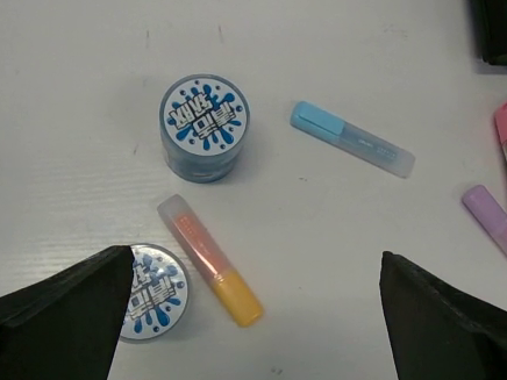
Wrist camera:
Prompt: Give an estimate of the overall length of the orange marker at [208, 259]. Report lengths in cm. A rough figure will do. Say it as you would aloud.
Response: Twelve centimetres.

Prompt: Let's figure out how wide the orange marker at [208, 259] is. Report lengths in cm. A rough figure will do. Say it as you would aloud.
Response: Two centimetres.

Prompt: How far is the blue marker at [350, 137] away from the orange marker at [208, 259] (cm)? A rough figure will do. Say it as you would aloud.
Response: Sixteen centimetres.

